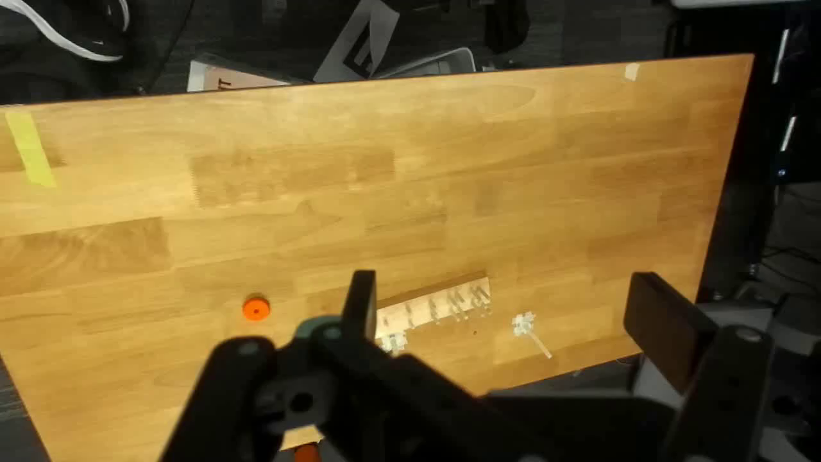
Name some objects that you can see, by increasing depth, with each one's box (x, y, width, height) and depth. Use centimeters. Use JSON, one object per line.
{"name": "yellow tape strip", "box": [5, 112, 51, 75], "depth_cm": 53.2}
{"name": "orange round cap", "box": [242, 297, 28, 24], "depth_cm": 68.8}

